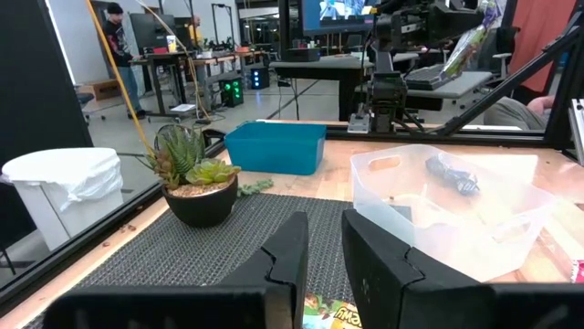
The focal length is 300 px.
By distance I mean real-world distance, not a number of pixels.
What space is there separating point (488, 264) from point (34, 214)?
1.764 meters

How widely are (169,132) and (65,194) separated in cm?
117.3

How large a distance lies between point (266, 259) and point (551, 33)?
4.663 meters

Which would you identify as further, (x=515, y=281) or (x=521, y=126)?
(x=521, y=126)

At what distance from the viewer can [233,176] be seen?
0.405m

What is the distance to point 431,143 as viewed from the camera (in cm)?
68.9

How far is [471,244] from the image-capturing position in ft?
0.898

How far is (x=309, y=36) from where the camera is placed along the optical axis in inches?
45.80

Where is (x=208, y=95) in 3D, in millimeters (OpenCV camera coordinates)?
(-1247, -1042, 4276)

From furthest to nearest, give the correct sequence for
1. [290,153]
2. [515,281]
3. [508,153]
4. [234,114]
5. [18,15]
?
1. [234,114]
2. [18,15]
3. [508,153]
4. [290,153]
5. [515,281]

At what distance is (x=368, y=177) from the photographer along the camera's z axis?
438 millimetres

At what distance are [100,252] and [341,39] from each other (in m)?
1.231

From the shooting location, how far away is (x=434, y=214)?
419 millimetres

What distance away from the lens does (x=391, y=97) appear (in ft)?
2.201

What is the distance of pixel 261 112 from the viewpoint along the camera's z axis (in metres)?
4.079

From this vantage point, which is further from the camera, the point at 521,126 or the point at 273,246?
the point at 521,126

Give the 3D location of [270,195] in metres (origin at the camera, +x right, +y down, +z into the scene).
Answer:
(-0.040, 0.046, 0.490)

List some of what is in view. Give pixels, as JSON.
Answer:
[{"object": "monitor", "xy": [351, 9]}]
